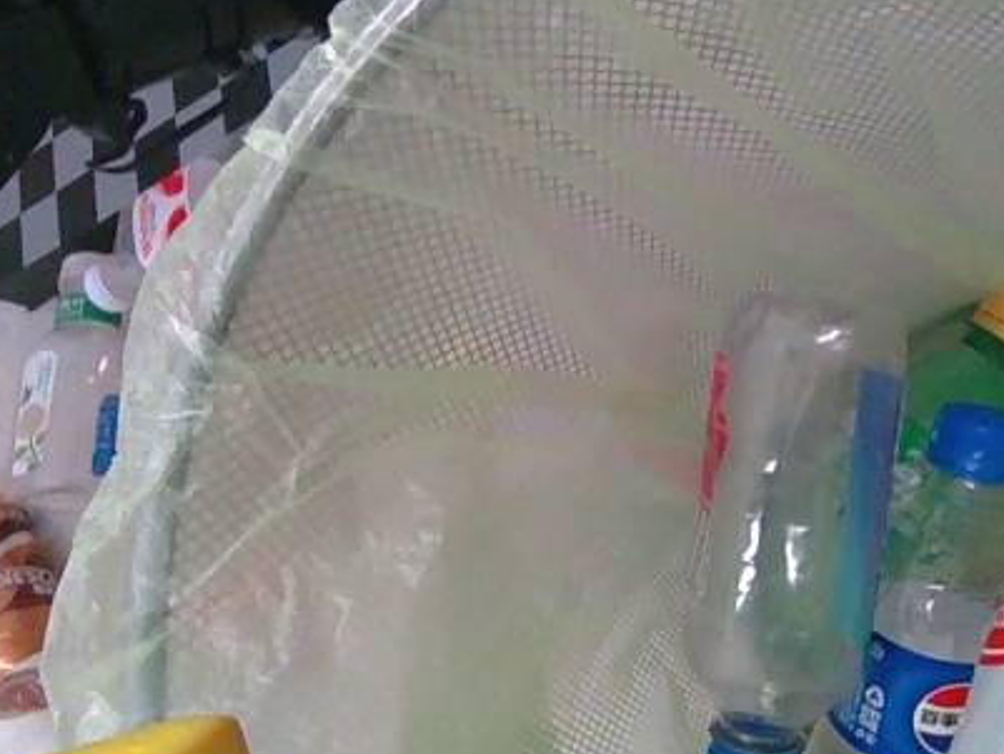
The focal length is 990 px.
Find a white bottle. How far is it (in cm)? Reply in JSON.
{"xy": [66, 429], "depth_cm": 56.9}
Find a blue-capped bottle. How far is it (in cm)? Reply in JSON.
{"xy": [885, 740], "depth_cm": 30.3}
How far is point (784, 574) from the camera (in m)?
0.28
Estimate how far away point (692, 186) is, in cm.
23.9
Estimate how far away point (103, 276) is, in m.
0.59
